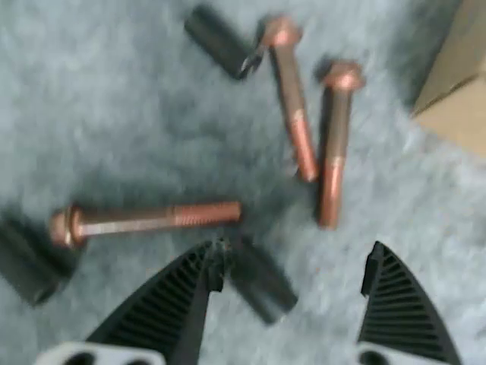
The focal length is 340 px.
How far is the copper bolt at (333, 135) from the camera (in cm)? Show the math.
Actual size ≈ 6.4 cm
Endpoints: (319, 209), (348, 61)
Size in the image = √((348 − 319)² + (209 − 61)²) = 151 px
Depth = focal length × actual size ÷ size in the image = 340 × 6.4 ÷ 151 = 14.4 cm
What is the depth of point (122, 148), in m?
0.148
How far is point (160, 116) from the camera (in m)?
0.151
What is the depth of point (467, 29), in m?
0.139
